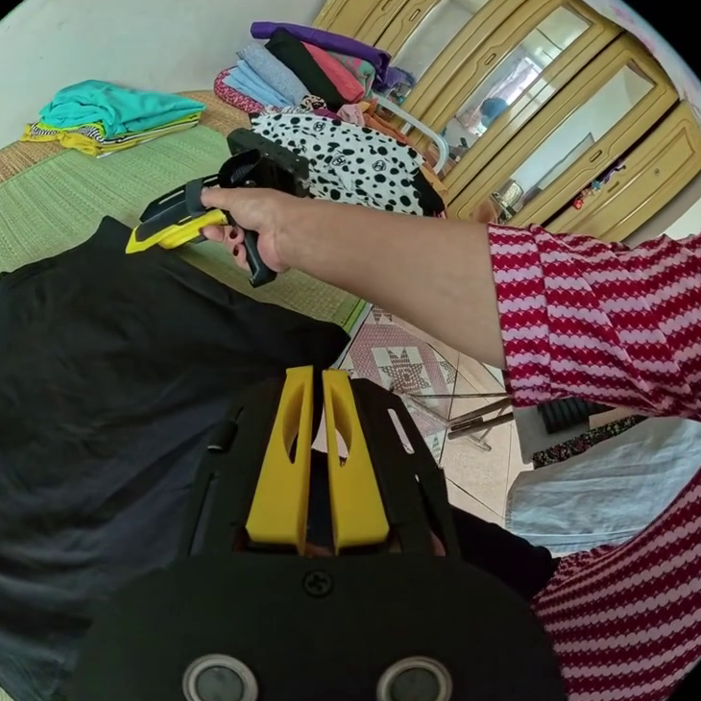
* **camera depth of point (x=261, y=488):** 6.5 centimeters
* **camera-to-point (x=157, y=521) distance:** 14.1 centimeters
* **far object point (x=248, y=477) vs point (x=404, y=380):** point (x=404, y=380)
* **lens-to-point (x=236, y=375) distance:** 22.6 centimeters
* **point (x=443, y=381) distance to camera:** 125.7 centimeters
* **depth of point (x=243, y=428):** 8.2 centimeters
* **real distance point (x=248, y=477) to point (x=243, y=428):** 1.9 centimeters
